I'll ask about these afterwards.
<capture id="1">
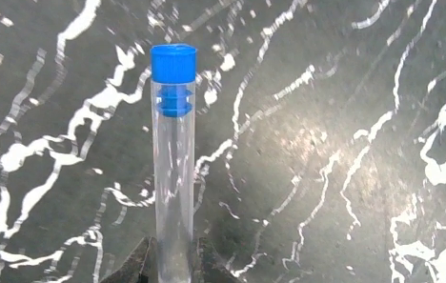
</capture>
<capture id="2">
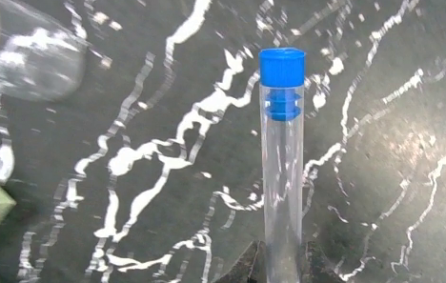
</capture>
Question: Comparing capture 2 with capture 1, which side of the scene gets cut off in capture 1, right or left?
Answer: Left

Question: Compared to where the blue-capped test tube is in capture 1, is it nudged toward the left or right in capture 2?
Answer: Right

